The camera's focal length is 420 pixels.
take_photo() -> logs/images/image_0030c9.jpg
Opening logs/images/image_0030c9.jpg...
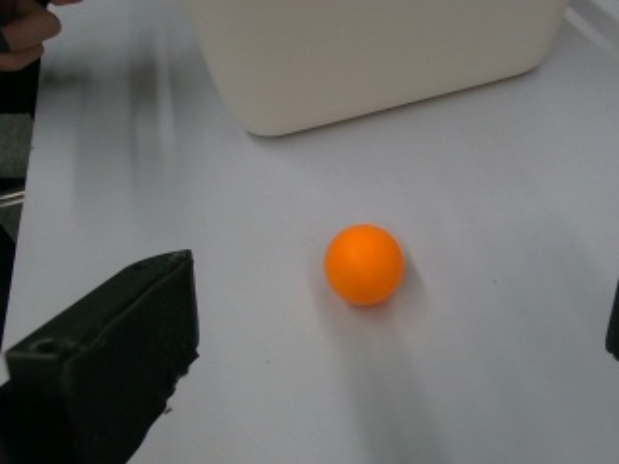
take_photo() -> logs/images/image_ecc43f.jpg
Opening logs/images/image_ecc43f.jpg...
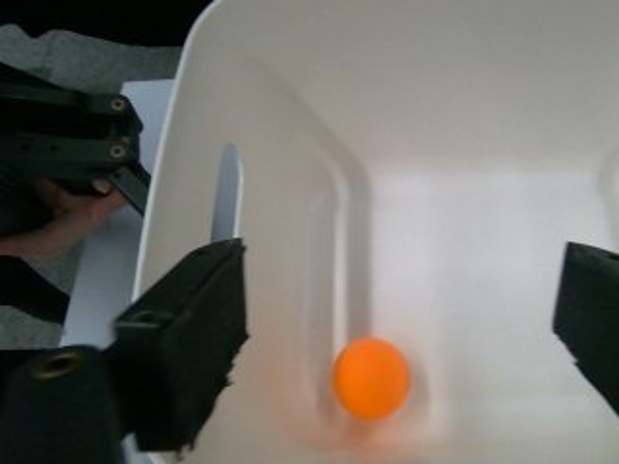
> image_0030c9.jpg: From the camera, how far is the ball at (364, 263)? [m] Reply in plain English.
The depth is 0.196 metres.
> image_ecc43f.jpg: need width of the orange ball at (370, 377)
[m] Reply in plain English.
The orange ball at (370, 377): about 0.040 metres.
